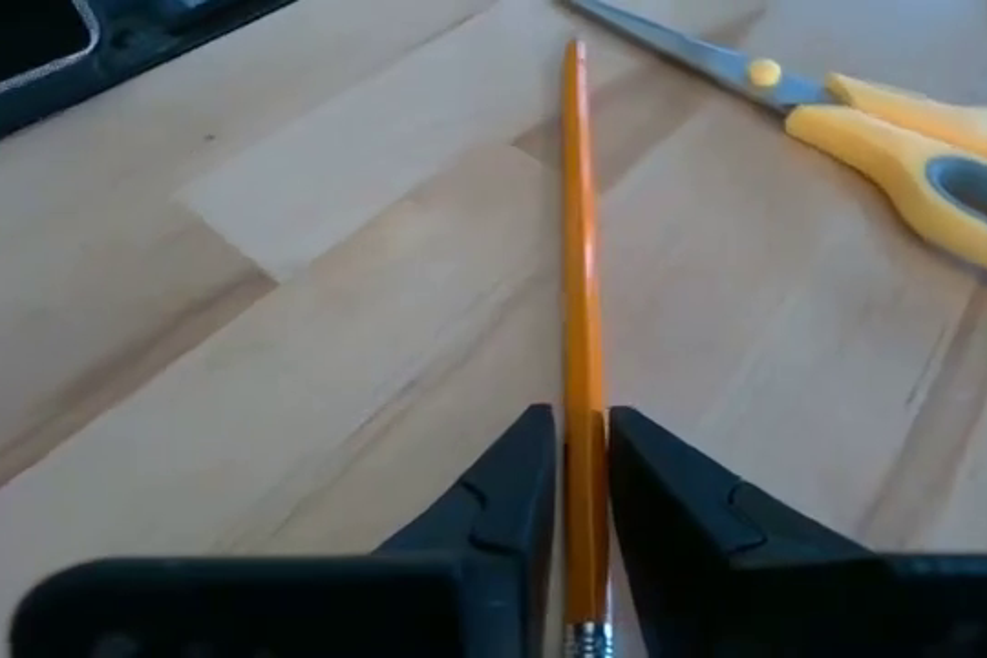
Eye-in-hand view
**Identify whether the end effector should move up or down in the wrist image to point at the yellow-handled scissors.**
up

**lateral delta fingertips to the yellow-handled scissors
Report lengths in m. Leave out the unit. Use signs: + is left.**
-0.087

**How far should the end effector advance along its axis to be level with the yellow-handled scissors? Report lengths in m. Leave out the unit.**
0.044

